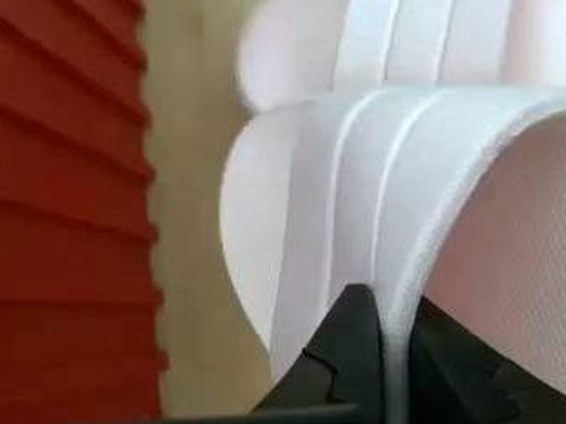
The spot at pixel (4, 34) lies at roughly 7.9 in from the camera.
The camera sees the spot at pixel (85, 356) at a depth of 8.5 in.
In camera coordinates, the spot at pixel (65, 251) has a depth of 8.4 in.
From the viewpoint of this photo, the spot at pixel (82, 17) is 9.9 in away.
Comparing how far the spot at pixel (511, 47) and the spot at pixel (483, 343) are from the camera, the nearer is the spot at pixel (483, 343).
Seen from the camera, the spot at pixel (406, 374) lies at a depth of 3.3 in.
